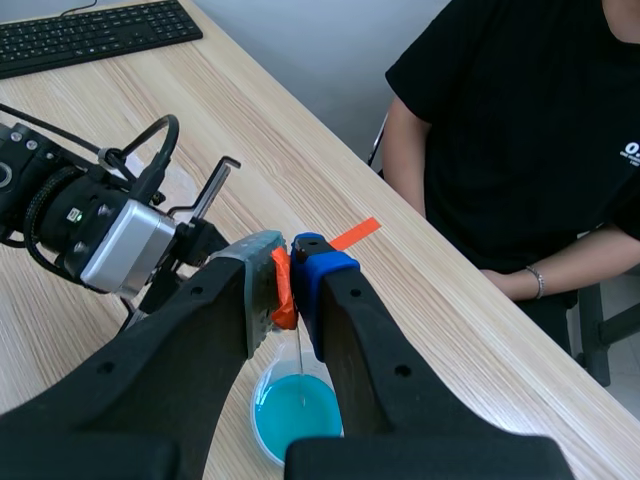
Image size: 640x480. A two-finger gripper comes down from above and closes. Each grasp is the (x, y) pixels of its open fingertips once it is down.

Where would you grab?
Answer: [[182, 194], [240, 228]]

